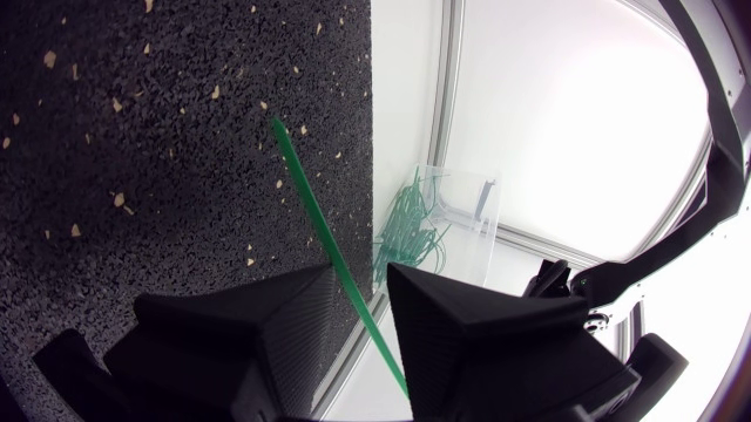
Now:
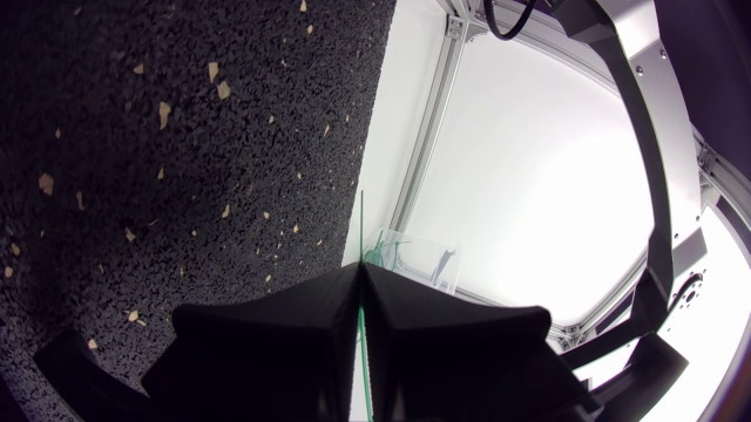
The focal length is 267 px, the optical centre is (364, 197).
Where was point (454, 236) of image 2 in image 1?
[492, 165]
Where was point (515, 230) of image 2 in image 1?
[554, 156]
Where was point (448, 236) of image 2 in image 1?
[486, 165]
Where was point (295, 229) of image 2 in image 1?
[304, 129]
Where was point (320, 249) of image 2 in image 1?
[342, 163]
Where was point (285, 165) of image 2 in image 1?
[279, 54]
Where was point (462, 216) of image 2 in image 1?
[499, 145]
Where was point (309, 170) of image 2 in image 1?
[308, 65]
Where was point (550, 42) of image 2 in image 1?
out of view
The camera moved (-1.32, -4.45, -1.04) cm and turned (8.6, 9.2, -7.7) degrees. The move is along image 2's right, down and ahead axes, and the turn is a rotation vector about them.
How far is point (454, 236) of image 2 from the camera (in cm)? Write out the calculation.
In image 1: (492, 165)
Lens distortion: too large to triangulate
Estimated depth ~ 68.1 cm
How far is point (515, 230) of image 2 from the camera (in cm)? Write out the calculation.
In image 1: (554, 156)
Lens distortion: too large to triangulate
Estimated depth ~ 59.5 cm
